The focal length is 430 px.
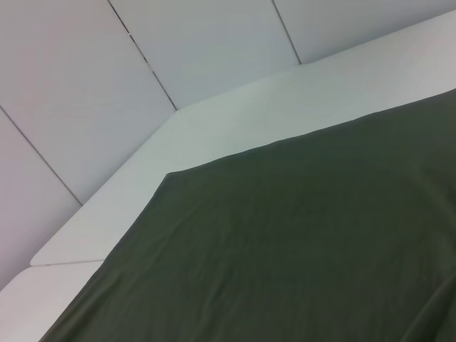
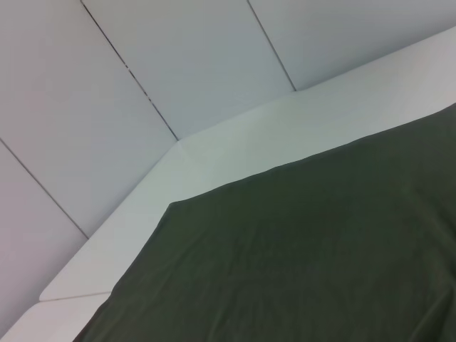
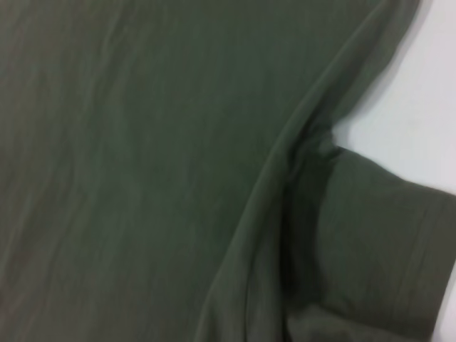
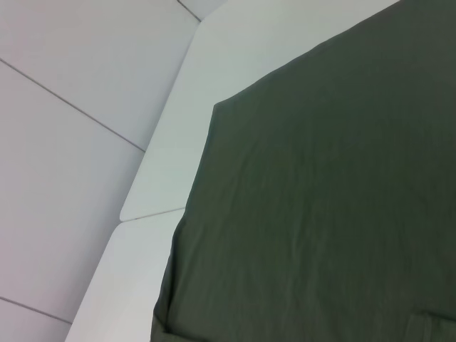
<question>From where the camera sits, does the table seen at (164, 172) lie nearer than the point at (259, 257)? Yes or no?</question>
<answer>no</answer>
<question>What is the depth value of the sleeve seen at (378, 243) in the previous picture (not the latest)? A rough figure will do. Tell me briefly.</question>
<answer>Roughly 22 centimetres from the viewpoint.</answer>
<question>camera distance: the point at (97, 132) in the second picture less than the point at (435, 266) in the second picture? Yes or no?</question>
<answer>no</answer>
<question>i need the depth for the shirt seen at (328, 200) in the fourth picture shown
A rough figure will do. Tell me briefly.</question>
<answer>I'd estimate 46 centimetres.</answer>
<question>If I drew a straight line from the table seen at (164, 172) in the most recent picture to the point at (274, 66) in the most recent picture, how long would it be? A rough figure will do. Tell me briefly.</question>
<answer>I'd say 28 centimetres.</answer>
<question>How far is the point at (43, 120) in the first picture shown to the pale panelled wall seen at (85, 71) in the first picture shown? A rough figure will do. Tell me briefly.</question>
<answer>Estimated: 16 centimetres.</answer>
